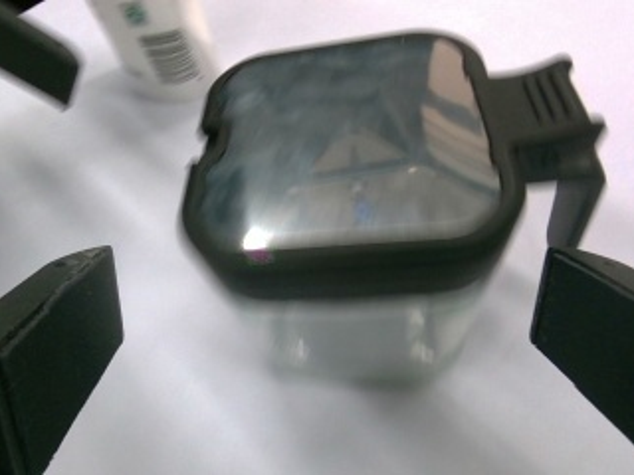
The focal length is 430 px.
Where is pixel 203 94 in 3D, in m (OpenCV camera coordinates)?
(-0.070, -0.089, 0.261)

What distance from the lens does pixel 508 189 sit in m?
0.092

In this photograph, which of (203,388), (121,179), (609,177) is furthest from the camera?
(121,179)

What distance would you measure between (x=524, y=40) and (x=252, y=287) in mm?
239

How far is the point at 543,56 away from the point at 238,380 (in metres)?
0.230

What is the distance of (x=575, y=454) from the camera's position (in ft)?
0.443

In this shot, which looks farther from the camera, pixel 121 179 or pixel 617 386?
pixel 121 179

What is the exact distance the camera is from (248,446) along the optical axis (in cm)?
14.7

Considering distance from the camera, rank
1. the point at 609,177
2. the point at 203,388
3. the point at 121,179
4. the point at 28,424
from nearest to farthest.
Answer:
the point at 28,424
the point at 203,388
the point at 609,177
the point at 121,179

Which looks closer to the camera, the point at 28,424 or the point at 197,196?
the point at 28,424

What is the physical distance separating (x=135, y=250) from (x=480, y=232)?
0.544 ft

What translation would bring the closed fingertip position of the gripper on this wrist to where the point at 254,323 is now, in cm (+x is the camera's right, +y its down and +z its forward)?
(-2.7, 2.8, 6.0)

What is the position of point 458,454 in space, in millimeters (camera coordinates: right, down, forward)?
(45, 69, 138)

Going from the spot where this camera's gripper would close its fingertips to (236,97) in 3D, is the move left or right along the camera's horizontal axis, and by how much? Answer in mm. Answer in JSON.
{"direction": "left", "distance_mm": 25}

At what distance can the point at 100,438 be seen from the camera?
0.154 m

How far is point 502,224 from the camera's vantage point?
0.088 metres

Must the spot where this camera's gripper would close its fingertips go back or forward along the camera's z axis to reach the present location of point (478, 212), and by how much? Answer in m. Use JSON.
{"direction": "back", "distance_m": 0.023}

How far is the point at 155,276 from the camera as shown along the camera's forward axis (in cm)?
19.2

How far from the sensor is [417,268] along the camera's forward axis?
0.089 meters

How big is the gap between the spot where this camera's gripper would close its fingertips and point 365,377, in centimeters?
6.3

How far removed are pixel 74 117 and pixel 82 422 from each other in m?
0.198

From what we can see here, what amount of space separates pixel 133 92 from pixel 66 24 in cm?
14.0

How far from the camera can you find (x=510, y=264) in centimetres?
17.3

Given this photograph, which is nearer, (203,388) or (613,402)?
(613,402)

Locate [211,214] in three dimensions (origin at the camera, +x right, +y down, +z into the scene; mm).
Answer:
(-25, -5, 100)

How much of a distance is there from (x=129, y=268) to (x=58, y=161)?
0.103 metres

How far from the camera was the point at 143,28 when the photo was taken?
0.735 feet
